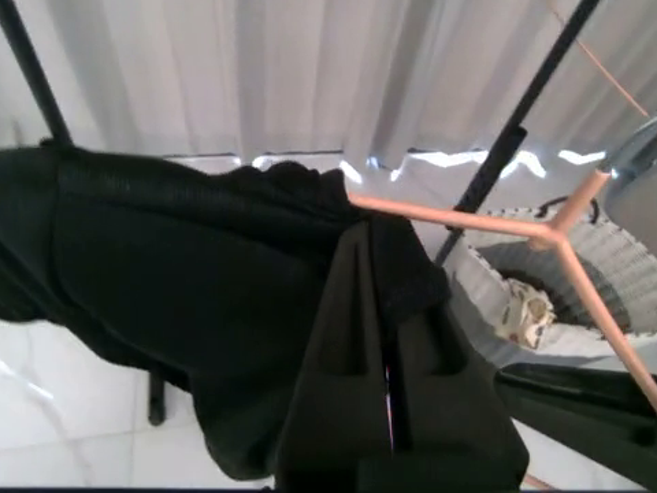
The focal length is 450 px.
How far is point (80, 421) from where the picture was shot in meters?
1.07

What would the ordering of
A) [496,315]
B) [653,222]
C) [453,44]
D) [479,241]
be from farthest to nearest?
1. [653,222]
2. [453,44]
3. [479,241]
4. [496,315]

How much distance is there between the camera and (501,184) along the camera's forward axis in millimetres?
1727

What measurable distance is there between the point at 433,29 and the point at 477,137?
0.58 m

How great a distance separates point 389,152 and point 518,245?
24.78 inches

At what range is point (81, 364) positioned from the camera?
44.92 inches

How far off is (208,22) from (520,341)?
1.08m

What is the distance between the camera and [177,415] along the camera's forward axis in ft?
3.63

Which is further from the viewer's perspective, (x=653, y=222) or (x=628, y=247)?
(x=653, y=222)

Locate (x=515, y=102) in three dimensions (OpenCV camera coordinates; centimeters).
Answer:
(65.8, -50.9, 155.4)

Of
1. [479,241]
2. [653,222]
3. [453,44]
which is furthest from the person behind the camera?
[653,222]

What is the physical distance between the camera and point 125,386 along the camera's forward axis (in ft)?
3.69

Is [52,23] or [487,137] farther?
[487,137]

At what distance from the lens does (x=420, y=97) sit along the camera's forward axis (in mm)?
1425

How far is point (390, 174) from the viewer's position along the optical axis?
5.485 ft

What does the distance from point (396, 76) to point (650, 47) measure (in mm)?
862

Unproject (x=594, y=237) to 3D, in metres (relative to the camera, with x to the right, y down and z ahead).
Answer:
(0.657, -0.022, 1.084)

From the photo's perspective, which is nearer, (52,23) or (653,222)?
(52,23)

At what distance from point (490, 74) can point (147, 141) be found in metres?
1.16

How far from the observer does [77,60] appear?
115.1cm

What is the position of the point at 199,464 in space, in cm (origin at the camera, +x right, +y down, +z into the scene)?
(-30.6, 51.8, 105.1)

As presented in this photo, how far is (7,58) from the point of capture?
1.17m

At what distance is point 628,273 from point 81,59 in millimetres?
1485
